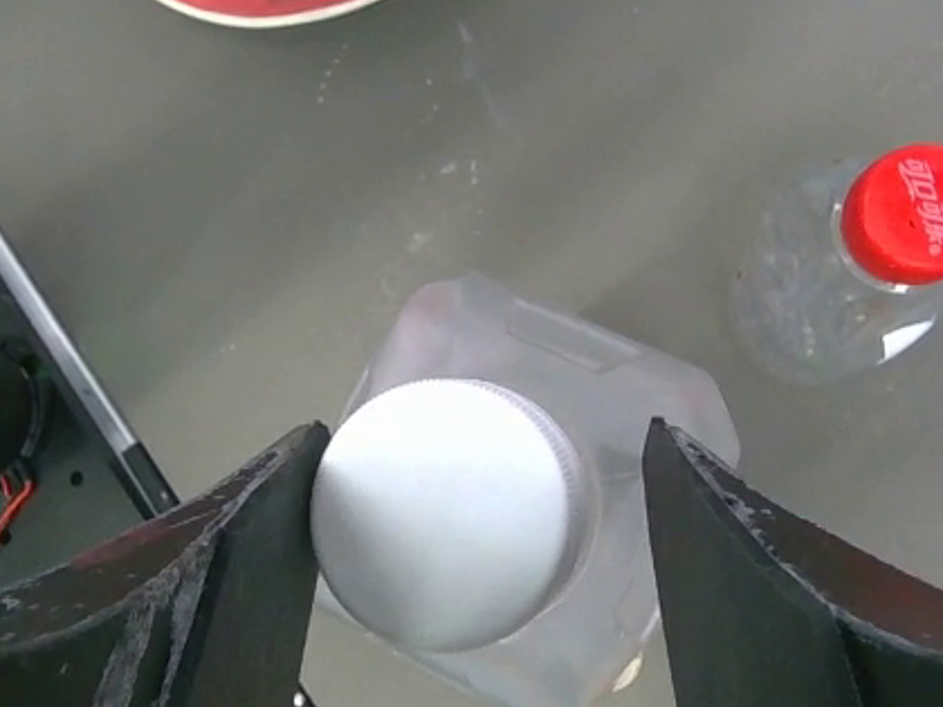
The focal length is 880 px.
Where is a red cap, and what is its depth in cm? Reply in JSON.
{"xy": [921, 214], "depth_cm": 18.5}
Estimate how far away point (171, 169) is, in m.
0.392
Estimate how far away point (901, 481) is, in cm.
32.8
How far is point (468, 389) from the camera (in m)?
0.129
